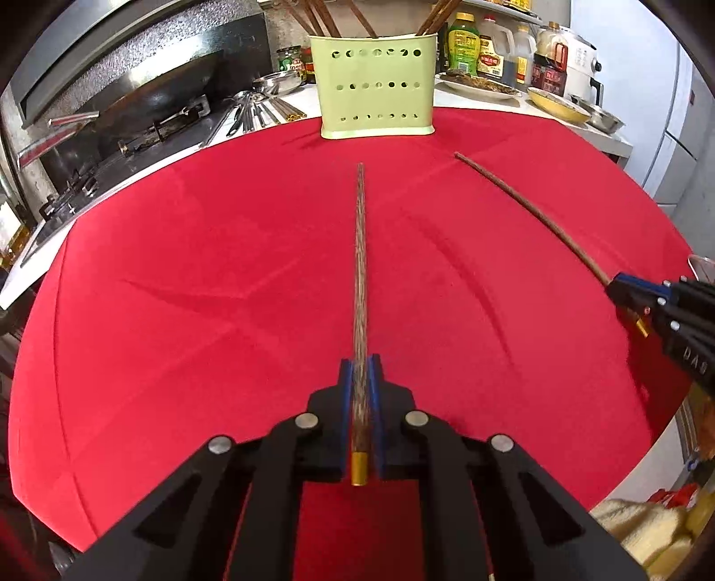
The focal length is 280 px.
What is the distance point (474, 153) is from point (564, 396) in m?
0.257

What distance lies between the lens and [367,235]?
18.5 cm

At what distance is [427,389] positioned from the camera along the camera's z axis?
125mm

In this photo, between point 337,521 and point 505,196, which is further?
point 505,196

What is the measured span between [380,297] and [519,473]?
11.7 cm

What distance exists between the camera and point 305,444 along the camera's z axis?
73 millimetres

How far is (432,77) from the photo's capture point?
22.5 centimetres

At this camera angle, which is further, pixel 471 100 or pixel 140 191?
pixel 471 100

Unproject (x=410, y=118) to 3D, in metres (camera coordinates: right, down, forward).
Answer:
(0.064, -0.215, 0.268)

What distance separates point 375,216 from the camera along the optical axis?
0.197 m

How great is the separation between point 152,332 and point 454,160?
1.010 ft

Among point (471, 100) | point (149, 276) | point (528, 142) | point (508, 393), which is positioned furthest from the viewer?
point (471, 100)

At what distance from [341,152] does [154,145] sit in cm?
45.9

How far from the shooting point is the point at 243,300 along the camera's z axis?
161 millimetres

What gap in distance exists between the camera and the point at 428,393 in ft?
0.405

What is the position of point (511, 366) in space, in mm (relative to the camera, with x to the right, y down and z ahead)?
(82, 34, 126)

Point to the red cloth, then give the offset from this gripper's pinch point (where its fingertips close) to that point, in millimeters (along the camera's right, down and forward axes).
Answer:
[178,267], offset (-140, -61, 53)

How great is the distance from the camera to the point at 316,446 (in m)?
0.072

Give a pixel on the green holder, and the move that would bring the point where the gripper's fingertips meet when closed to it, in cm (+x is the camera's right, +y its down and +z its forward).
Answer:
(378, 87), offset (2.4, -26.9, 10.4)
